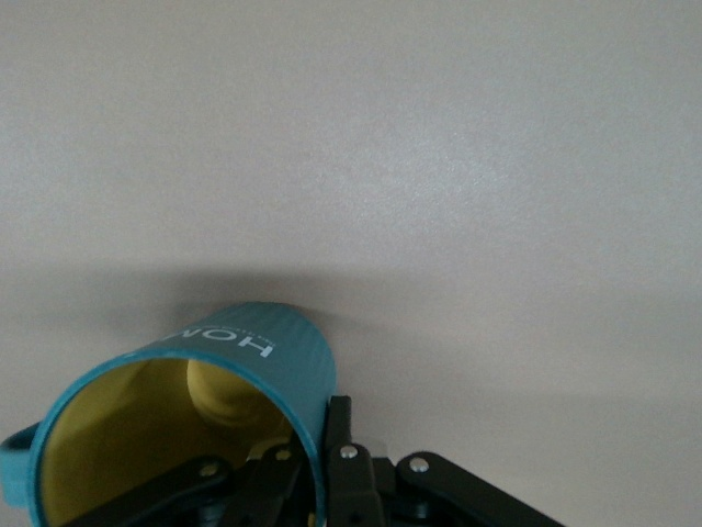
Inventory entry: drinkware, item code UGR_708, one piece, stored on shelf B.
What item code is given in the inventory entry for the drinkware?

The item code given is UGR_708.

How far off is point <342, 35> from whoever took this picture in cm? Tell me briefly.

Point <342, 35> sits 19.0 cm from the camera.

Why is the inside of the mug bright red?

The inside of the mug isn't red; it's yellow.

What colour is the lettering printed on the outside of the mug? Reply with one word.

White

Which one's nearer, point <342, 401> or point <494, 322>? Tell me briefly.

In the depth comparison of point <342, 401> and point <494, 322>, the closer one is point <342, 401>.

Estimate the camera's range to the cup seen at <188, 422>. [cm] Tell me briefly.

The estimated depth of the cup seen at <188, 422> from the camera is 18.9 cm.

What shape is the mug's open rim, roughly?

Round, like a ring

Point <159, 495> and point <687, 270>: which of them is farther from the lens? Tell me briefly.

Given point <159, 495> and point <687, 270>, the farther one from the lens is point <687, 270>.

